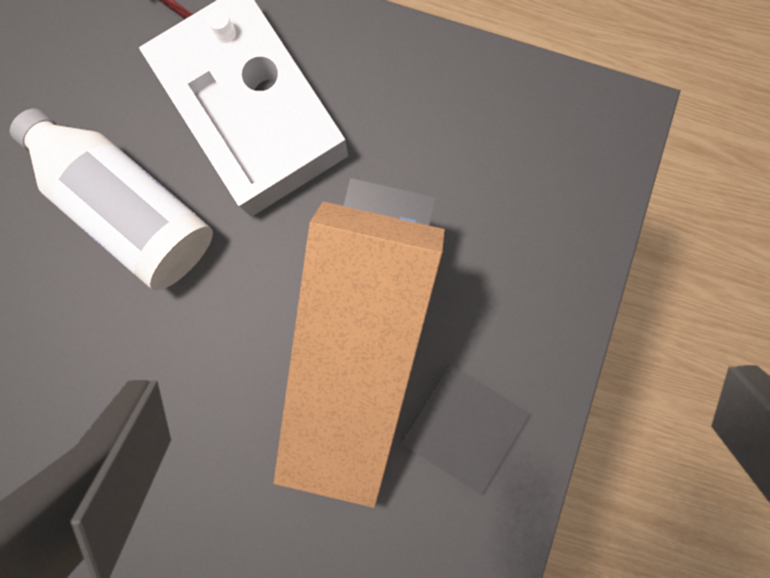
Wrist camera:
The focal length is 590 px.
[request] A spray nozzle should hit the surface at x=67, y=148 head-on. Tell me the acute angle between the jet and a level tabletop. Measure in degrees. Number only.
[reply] 72
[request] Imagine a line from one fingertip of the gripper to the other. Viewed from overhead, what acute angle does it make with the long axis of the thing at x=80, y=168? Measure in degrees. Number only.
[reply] 42
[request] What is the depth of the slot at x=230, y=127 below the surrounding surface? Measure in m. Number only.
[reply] 0.018
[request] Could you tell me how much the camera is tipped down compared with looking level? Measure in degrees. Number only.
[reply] 85
